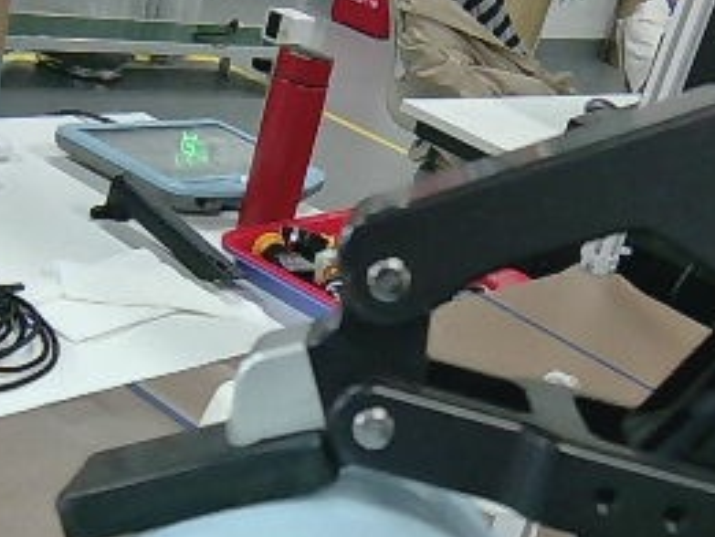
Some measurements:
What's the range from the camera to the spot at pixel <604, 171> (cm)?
Its depth is about 15.6 centimetres.
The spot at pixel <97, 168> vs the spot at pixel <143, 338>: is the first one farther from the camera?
yes
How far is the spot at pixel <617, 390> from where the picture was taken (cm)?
Looks like 117.1 centimetres.
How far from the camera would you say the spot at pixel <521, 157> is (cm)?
Around 16.0 centimetres.
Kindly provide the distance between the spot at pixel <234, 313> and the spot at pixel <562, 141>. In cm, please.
My estimate is 112.4 centimetres.
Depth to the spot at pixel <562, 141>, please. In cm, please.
Around 16.4 centimetres.
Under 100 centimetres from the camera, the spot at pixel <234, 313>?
no
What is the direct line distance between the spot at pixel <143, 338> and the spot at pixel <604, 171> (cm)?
They're about 104.7 centimetres apart.
